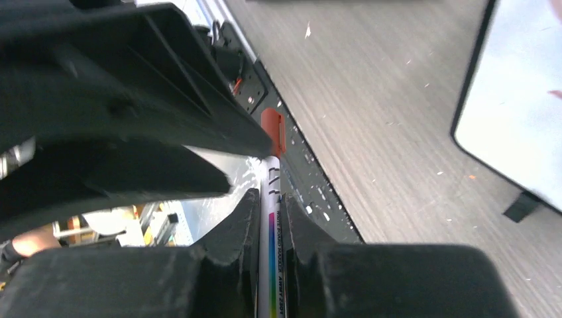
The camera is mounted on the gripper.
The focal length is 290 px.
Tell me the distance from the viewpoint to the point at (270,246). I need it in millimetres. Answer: Maybe 109 mm.
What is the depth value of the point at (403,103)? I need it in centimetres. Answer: It's 32.6 cm away.
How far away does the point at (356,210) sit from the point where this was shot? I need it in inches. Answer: Close to 15.0 in.
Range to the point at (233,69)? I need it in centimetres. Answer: That's 51.9 cm.
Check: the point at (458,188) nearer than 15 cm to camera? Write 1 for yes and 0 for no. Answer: 0
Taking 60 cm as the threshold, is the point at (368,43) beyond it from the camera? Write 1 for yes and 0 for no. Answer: 0
